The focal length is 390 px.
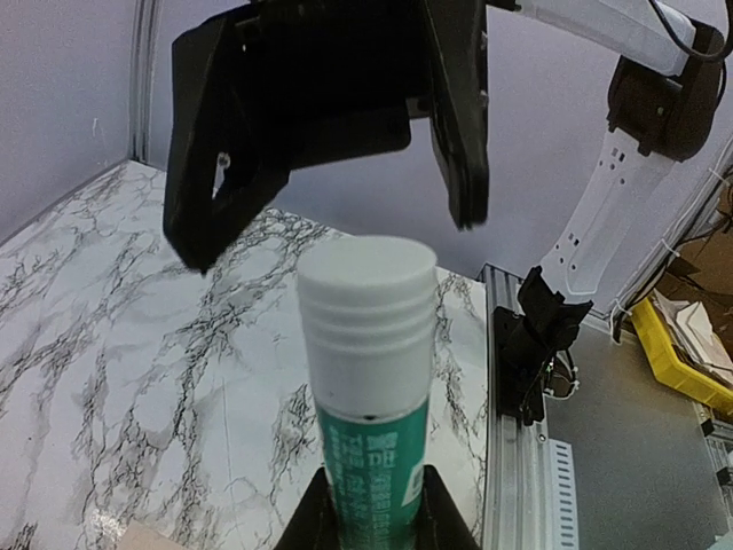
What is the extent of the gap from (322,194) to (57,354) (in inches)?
18.85

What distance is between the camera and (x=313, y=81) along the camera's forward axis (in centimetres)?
12.4

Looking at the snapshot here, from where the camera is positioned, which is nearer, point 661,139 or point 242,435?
point 661,139

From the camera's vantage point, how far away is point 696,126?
21.8 cm

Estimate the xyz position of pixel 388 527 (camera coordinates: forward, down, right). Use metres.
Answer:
(0.065, 0.047, 0.003)

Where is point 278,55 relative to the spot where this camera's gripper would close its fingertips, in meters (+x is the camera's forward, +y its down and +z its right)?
(0.022, -0.131, -0.034)

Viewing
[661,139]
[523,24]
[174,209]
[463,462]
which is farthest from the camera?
[523,24]

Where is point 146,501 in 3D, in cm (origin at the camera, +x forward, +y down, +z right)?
(25.3, 18.5, -19.3)

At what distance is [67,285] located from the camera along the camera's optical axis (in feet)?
1.240

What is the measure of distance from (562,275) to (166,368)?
438 mm

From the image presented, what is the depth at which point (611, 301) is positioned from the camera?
66.5 centimetres

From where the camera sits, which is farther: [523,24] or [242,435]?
[523,24]

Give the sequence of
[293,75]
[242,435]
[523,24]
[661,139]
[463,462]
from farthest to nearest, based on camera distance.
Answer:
[523,24]
[463,462]
[242,435]
[661,139]
[293,75]

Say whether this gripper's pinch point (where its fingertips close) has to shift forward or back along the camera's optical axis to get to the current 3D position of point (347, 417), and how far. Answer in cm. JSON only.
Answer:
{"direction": "back", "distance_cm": 4.0}

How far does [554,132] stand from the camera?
1.728ft

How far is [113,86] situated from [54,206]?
0.241 meters

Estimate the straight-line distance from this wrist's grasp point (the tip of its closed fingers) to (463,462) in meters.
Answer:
0.326

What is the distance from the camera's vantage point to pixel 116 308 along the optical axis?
0.383 metres

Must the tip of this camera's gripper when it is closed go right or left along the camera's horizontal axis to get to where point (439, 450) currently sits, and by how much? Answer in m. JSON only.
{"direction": "right", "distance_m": 0.068}

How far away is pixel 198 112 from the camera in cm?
8.3

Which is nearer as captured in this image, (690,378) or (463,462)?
(463,462)

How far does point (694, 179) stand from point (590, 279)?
369 millimetres

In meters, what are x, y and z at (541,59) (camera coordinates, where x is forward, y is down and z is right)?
(0.465, -0.327, 0.245)

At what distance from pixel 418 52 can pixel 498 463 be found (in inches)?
16.06

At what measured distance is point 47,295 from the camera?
0.358m

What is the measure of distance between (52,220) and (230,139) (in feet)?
1.823

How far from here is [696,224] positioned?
1.647 feet
